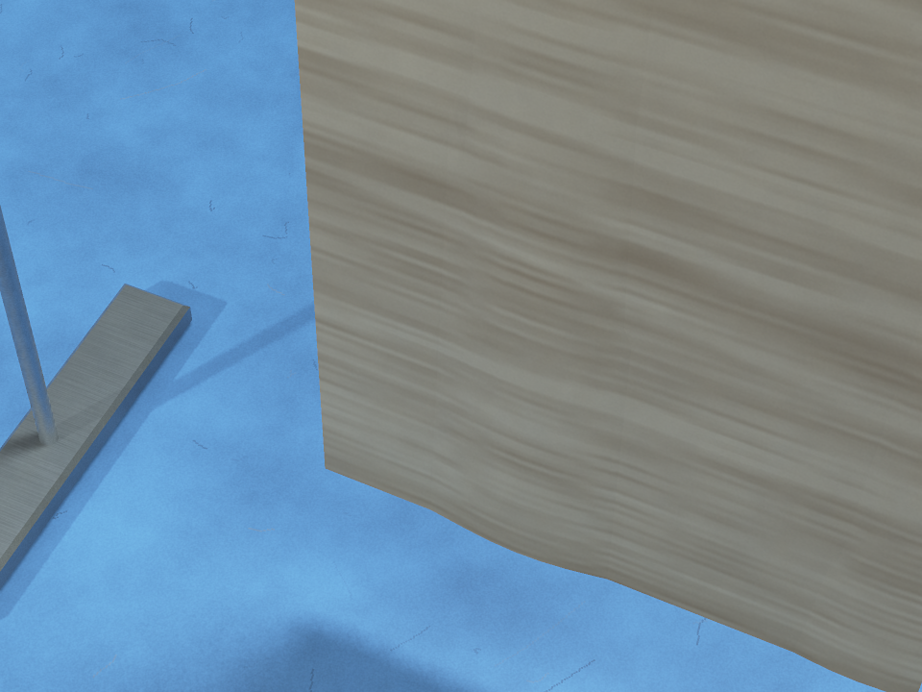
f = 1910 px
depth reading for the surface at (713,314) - 494 mm
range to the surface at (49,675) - 665 mm
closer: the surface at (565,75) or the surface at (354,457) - the surface at (565,75)
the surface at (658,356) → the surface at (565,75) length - 93 mm
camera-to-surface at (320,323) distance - 572 mm
